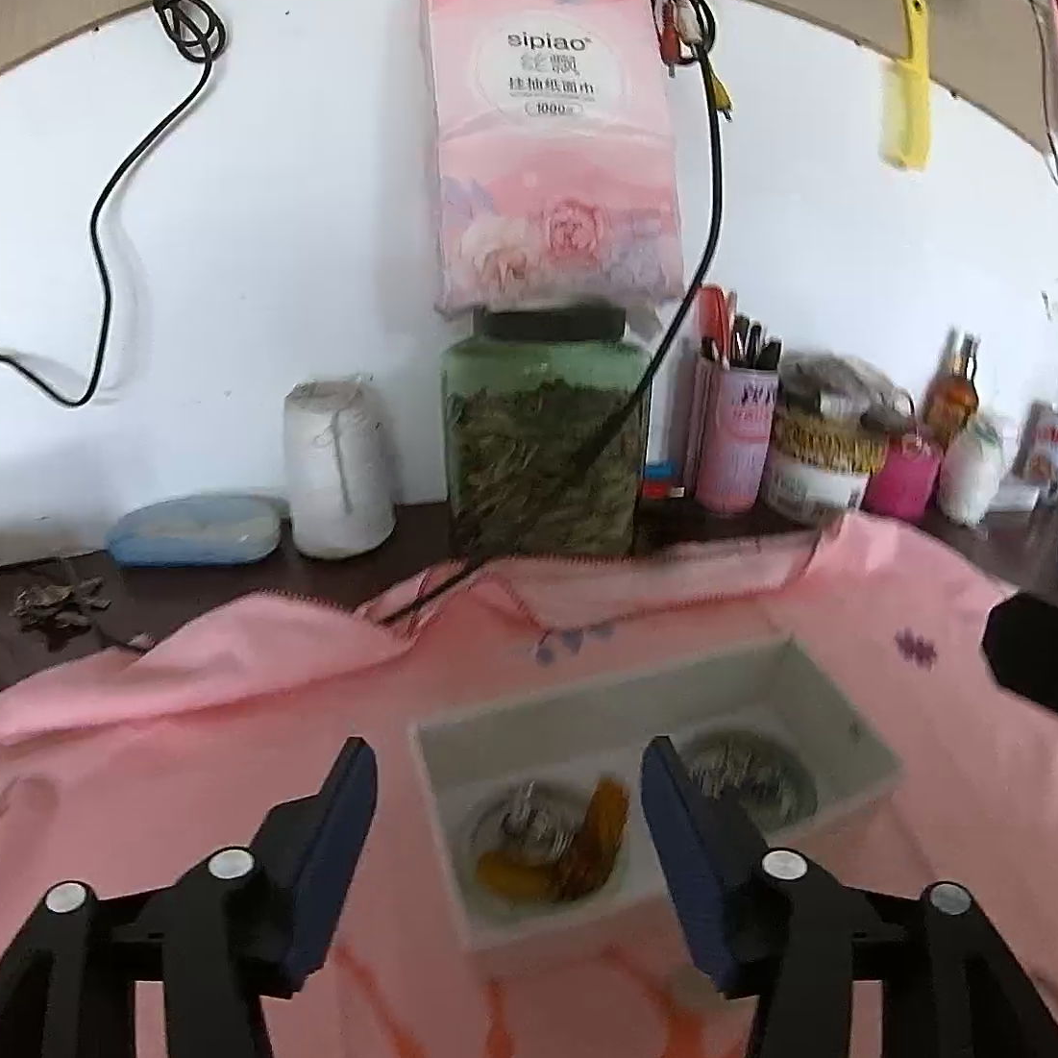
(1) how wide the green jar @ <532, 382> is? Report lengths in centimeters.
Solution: Approximately 11.3 cm.
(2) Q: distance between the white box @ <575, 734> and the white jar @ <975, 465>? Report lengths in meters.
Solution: Estimated: 0.481 m.
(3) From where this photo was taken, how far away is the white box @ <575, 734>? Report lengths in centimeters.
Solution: Estimated at 25.2 cm.
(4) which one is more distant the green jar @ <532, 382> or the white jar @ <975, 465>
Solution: It would be the white jar.
